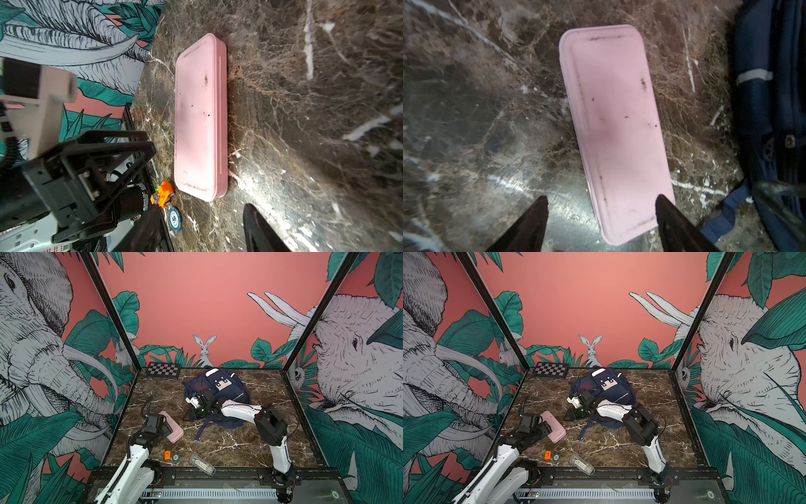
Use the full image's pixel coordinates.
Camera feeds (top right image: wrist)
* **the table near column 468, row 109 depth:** 13 centimetres
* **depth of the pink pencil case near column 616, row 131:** 14 centimetres
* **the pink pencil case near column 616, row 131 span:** 20 centimetres
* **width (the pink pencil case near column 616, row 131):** 9 centimetres
